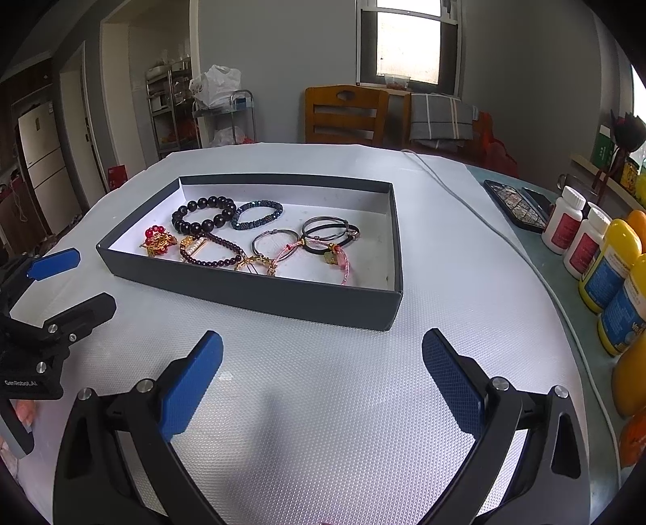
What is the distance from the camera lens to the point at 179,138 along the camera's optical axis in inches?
75.87

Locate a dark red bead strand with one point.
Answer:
[214, 255]

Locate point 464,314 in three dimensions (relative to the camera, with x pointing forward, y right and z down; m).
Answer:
(0.175, 0.117, 0.040)

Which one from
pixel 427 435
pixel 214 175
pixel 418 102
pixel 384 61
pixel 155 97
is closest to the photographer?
pixel 427 435

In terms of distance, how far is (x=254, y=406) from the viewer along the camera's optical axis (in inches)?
5.00

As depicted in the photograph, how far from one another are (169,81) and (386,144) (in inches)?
82.22

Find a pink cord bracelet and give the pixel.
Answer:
(343, 263)

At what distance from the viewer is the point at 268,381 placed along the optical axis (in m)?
0.140

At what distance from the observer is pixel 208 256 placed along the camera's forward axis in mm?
227

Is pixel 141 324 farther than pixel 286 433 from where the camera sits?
Yes

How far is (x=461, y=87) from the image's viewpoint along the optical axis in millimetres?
846

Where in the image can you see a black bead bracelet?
[202, 216]

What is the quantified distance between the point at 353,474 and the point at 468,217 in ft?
1.048

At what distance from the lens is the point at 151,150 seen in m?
1.927

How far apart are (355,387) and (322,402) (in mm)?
22

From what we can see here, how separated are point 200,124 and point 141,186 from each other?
109.5 cm

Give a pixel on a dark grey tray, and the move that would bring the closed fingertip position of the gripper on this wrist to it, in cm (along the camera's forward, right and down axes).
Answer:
[283, 297], offset (3.2, -2.5, -1.5)

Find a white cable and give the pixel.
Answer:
(493, 229)

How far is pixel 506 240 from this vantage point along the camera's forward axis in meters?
0.252

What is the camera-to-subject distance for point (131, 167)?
1748 millimetres

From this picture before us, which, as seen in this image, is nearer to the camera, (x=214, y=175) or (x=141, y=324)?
(x=141, y=324)

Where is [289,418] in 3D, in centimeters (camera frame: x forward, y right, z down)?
(12.3, -1.8, 8.8)

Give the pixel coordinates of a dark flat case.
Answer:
(517, 204)
